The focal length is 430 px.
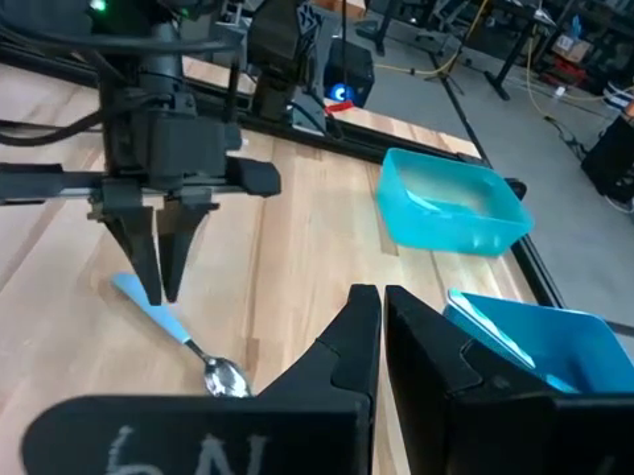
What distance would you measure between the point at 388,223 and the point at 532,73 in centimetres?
505.1

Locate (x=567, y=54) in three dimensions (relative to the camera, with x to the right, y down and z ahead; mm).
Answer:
(2751, -2013, 4470)

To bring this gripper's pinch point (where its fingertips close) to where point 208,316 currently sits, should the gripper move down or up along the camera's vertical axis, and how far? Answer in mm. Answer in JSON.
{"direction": "down", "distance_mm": 49}

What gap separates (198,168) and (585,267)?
2496 mm

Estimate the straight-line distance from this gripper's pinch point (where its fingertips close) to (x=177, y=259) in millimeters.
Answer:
239

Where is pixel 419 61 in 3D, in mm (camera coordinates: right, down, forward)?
(994, -1709, 4070)

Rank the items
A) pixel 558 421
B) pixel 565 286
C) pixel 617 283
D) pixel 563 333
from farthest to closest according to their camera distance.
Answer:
pixel 617 283 → pixel 565 286 → pixel 563 333 → pixel 558 421

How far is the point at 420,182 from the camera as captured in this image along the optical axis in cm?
61.1

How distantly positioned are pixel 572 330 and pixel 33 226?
0.524 metres

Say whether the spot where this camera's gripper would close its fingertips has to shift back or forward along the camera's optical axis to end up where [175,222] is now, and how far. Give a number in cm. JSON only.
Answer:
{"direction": "forward", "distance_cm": 19.9}

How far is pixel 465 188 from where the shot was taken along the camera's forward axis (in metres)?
0.625

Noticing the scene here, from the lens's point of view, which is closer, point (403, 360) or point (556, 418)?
point (556, 418)

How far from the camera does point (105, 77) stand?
282 millimetres

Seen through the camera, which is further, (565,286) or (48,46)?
(565,286)

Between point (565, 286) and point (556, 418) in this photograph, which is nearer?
point (556, 418)

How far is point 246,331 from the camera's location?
372 mm

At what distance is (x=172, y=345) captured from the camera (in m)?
0.345

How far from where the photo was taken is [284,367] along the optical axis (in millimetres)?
356

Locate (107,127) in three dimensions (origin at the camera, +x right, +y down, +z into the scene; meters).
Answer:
(-0.135, -0.071, 0.286)

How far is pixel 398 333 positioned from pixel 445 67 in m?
4.466

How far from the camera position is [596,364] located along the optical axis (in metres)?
0.406

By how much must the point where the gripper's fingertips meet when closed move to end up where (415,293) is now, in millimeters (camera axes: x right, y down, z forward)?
(90, 44, 359)

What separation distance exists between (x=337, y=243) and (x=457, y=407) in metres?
0.438

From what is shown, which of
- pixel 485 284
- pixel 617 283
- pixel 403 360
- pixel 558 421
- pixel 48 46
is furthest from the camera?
pixel 617 283

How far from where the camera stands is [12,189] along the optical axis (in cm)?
24.5

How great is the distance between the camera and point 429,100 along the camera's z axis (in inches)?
135.05

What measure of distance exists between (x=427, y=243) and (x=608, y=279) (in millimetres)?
2217
